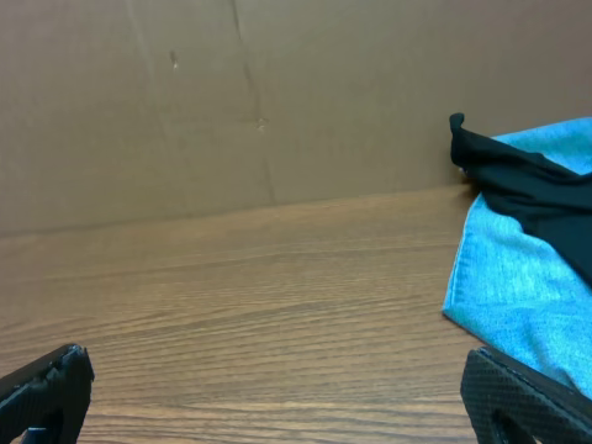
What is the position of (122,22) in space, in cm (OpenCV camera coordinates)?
(-23.8, -27.3, 53.2)

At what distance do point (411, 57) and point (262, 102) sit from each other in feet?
0.690

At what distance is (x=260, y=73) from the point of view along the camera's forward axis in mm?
555

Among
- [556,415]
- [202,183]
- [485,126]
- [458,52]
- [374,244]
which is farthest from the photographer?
[202,183]

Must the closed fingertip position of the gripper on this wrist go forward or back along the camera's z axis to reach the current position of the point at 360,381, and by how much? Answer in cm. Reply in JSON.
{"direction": "forward", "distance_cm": 22.0}

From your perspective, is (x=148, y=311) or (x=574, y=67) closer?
(x=148, y=311)

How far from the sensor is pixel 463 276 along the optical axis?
404 mm

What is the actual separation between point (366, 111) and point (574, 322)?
14.42 inches

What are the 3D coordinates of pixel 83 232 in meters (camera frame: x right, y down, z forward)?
(-0.371, 0.018, 0.678)

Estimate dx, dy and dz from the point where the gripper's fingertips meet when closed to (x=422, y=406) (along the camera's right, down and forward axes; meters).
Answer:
(0.095, 0.097, 0.194)

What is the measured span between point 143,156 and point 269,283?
0.321 metres

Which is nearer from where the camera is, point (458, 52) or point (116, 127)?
point (458, 52)

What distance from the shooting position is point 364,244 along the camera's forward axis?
0.496 meters

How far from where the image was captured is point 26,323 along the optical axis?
454 millimetres

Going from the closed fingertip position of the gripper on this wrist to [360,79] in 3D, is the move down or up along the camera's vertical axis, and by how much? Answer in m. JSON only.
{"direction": "up", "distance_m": 0.230}

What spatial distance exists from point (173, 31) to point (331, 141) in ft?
0.876

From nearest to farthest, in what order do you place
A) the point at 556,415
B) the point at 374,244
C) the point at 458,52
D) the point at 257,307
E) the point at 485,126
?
the point at 556,415, the point at 257,307, the point at 374,244, the point at 458,52, the point at 485,126

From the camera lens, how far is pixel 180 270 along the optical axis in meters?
0.508

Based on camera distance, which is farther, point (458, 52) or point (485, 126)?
point (485, 126)

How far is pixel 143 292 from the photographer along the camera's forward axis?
1.562ft

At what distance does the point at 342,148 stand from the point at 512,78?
240mm

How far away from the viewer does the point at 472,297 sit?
372 mm

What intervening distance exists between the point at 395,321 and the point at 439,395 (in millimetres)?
85

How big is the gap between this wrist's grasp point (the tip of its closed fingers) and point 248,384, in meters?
0.256

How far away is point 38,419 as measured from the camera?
0.074 metres

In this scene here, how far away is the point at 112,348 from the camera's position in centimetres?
39.3

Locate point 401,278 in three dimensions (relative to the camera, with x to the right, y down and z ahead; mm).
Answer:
(110, 59, 426)
